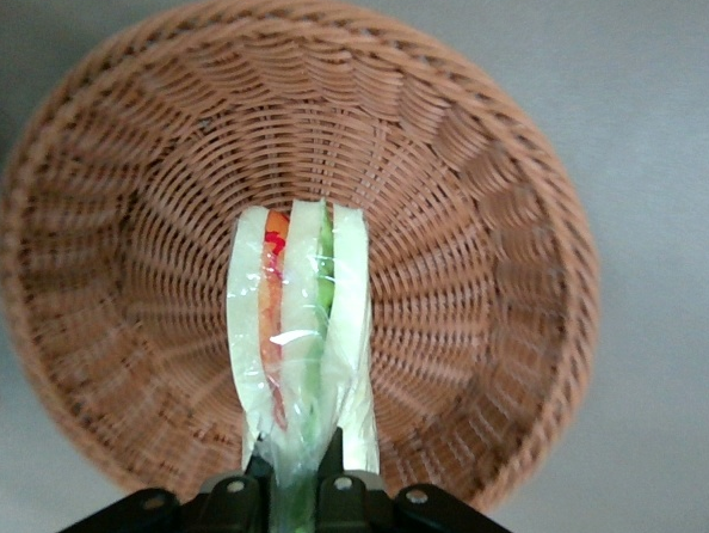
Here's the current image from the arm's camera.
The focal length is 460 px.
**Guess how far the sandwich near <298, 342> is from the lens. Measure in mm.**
approximately 144 mm

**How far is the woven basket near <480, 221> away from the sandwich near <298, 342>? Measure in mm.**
approximately 137 mm

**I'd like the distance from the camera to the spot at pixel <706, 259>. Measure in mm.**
approximately 247 mm

